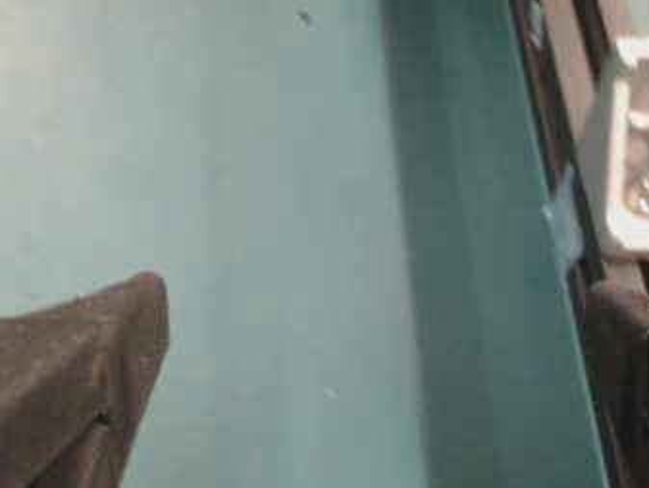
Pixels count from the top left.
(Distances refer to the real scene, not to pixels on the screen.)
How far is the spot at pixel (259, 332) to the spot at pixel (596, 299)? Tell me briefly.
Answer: Close to 9 centimeters.
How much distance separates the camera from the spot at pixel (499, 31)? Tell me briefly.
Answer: 31 centimeters, roughly.
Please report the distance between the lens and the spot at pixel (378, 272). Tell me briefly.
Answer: I'd say 25 centimeters.
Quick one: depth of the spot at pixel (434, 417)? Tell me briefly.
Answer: Its depth is about 23 centimeters.
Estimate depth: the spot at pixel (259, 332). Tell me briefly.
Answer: Roughly 24 centimeters from the viewpoint.
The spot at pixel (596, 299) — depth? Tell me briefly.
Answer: Approximately 16 centimeters.
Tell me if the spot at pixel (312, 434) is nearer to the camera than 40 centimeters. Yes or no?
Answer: Yes.
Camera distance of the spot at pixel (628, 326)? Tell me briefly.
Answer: 15 centimeters or so.
